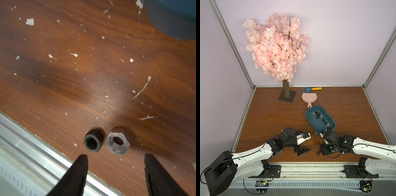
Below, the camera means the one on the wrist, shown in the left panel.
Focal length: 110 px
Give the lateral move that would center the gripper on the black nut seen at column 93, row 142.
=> 2.7 cm left.
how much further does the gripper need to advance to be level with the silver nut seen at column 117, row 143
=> 3.1 cm.
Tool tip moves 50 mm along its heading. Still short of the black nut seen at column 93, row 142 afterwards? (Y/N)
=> N.
